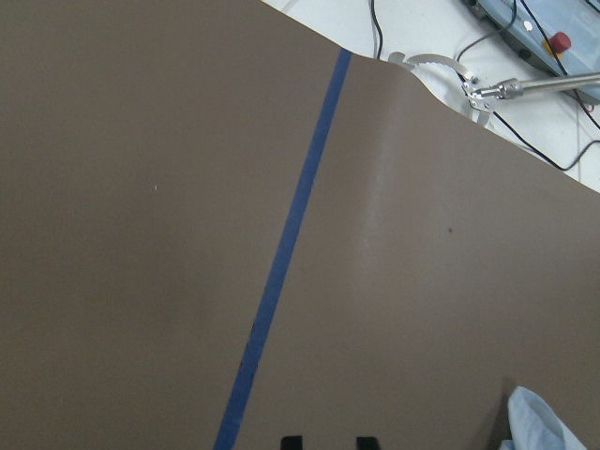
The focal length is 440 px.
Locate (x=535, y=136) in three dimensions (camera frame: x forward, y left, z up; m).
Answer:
(0.592, -0.320, 0.124)

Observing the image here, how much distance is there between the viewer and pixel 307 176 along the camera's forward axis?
0.295 metres

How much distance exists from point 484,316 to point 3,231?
0.998 feet

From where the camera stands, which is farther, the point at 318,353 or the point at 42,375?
the point at 318,353

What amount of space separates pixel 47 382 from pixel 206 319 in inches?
3.09

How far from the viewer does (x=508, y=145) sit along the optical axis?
39.3 cm

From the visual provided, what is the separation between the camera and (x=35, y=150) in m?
0.231

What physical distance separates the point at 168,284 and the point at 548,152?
55.9 cm

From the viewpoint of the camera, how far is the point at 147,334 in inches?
8.80

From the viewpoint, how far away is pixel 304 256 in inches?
10.80

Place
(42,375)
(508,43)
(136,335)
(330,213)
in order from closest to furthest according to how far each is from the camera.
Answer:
(42,375)
(136,335)
(330,213)
(508,43)

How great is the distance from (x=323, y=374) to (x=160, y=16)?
9.98 inches

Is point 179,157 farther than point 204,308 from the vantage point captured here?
Yes

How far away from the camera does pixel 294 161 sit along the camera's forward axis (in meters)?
0.295

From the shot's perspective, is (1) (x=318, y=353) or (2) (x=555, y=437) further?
(2) (x=555, y=437)

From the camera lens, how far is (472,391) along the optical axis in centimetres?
29.1

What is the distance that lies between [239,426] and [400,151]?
22.5cm

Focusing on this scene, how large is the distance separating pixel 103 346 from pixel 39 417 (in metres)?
0.039

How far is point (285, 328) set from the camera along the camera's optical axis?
0.254 metres

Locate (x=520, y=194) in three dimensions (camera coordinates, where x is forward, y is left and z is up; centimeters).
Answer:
(37.7, -19.0, 2.9)

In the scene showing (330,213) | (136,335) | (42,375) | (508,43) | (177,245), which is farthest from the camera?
(508,43)

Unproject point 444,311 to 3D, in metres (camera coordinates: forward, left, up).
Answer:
(0.304, -0.100, -0.059)

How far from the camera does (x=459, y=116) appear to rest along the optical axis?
0.379 m
